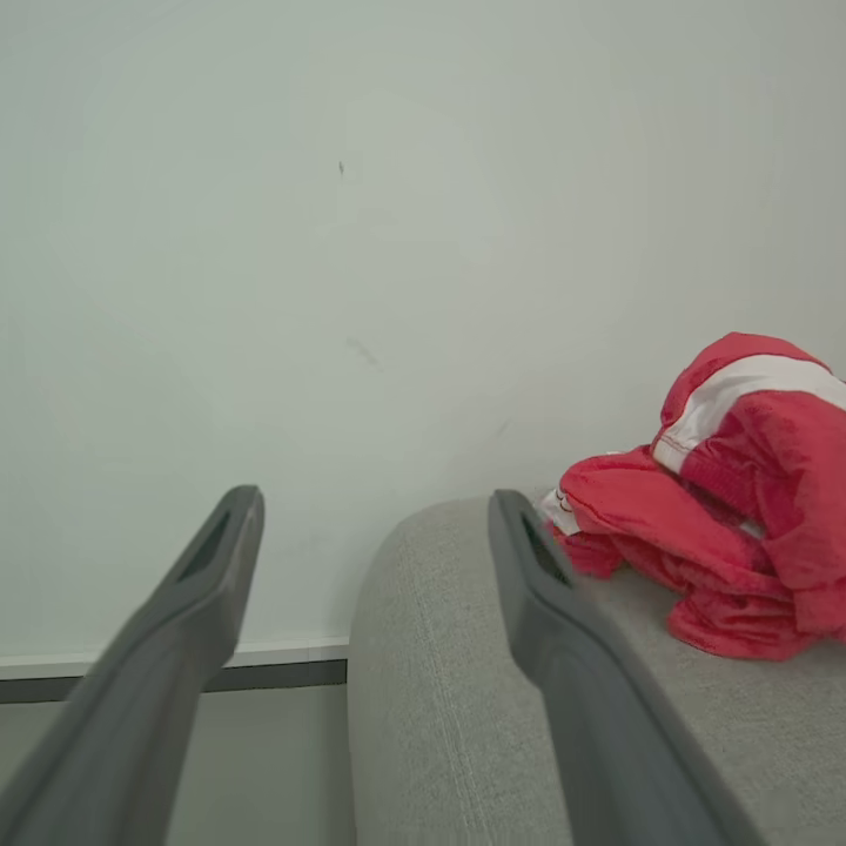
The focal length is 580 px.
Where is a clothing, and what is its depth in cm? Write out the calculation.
Pixel: (773, 509)
Endpoints: (691, 643), (831, 373)
Size in the image = √((831 - 691)² + (643 - 373)²) = 304 px
Actual size ≈ 16.1 cm
Depth = focal length · actual size / size in the image = 580 · 16.1 / 304 = 30.7 cm
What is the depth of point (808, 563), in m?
0.262
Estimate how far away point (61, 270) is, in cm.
50.9
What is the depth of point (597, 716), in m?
0.066
